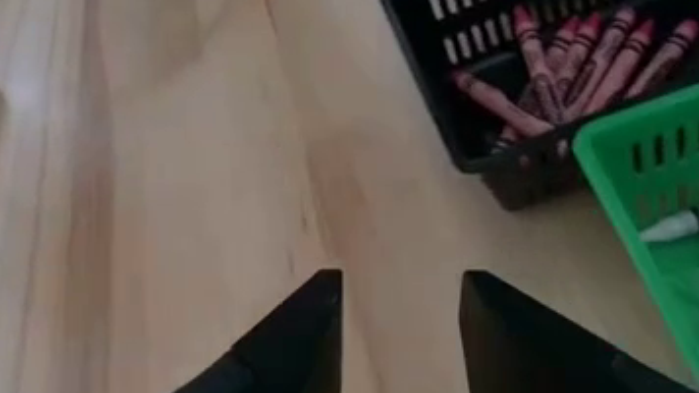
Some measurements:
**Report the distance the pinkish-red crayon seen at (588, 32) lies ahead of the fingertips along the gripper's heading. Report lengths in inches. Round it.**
8 in or so.

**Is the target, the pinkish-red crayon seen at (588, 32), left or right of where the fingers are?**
For the pinkish-red crayon seen at (588, 32), it's right.

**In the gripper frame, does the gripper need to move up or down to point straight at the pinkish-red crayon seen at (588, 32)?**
Shift up.

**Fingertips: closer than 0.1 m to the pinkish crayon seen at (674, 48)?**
no

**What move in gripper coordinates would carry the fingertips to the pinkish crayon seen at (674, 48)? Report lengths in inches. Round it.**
Shift 5 in to the right, 1 in up and 7 in forward.

